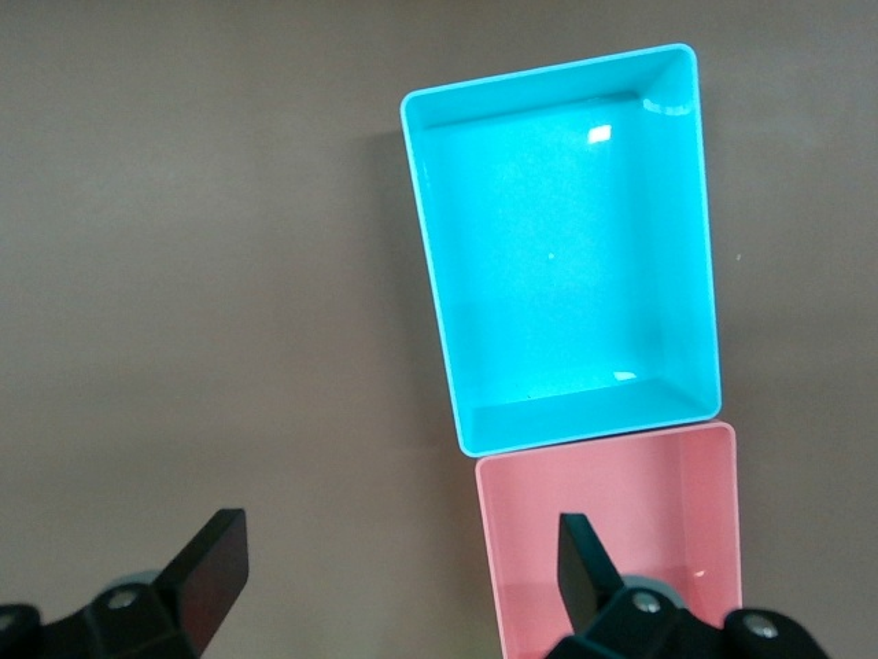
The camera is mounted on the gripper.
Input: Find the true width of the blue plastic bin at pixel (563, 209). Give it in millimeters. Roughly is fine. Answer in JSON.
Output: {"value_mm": 260}
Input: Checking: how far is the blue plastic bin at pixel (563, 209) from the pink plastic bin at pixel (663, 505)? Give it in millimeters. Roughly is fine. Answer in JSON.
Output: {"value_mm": 354}
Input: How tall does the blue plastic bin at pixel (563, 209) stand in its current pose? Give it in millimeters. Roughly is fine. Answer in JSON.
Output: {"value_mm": 95}
